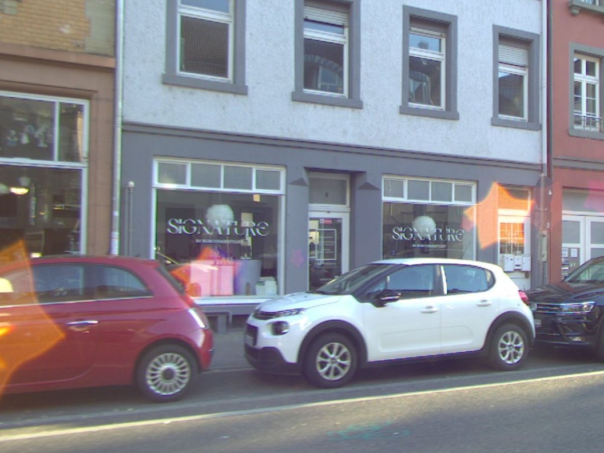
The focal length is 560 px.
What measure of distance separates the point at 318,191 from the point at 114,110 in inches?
160

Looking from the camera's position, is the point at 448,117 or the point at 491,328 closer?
the point at 491,328

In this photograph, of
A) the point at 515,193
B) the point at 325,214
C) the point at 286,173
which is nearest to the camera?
the point at 286,173

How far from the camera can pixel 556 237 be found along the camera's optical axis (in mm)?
12893

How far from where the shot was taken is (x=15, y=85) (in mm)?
9748

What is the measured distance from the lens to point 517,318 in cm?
759

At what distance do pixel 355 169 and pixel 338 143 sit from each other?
2.20 feet

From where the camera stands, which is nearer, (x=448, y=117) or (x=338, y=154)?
(x=338, y=154)

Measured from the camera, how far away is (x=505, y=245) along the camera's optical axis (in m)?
13.9

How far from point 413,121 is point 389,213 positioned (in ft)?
18.6

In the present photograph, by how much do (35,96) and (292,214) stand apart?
462cm

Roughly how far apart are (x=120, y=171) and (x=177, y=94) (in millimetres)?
1639

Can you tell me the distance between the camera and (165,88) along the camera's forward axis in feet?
34.0

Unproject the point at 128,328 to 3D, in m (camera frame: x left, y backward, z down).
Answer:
(1.73, -6.04, 1.00)

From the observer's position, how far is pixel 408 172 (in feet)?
38.8

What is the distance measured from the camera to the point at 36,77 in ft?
32.0

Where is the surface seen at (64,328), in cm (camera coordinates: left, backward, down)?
(228, -588, 96)

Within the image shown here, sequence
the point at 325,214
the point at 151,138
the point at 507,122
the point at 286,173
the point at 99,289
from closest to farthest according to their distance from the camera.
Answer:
the point at 99,289
the point at 151,138
the point at 286,173
the point at 325,214
the point at 507,122

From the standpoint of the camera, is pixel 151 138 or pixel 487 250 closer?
pixel 151 138

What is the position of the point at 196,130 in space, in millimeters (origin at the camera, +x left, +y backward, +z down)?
(1833, -10429, -1639)

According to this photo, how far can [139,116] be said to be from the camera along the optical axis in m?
10.2

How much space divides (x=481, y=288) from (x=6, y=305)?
535 cm

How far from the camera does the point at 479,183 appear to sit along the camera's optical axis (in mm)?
12304
